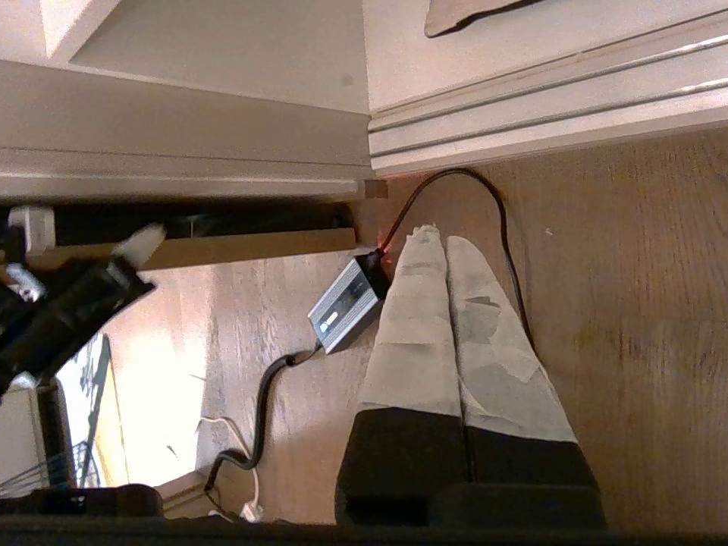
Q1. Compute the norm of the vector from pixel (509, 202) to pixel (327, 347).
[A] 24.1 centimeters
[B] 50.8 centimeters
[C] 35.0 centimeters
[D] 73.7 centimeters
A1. [B]

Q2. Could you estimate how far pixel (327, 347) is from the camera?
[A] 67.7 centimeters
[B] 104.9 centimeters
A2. [B]

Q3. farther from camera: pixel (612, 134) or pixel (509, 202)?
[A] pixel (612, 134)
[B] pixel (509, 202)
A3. [B]

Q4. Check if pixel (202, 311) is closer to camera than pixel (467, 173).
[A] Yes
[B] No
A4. [B]

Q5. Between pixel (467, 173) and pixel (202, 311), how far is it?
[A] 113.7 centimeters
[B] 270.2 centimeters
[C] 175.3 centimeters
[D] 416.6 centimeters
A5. [A]

